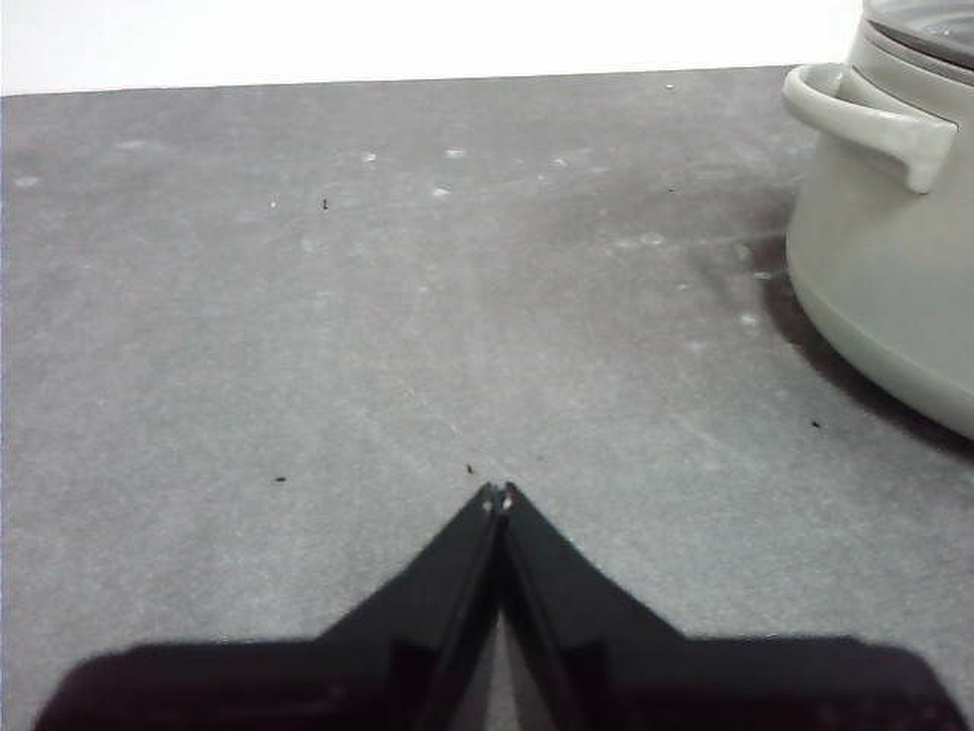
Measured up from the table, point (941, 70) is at 13cm.
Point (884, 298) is 5cm above the table.
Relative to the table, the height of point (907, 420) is 0cm.
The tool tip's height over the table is 9cm.
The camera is 20cm above the table.
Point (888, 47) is 13cm above the table.
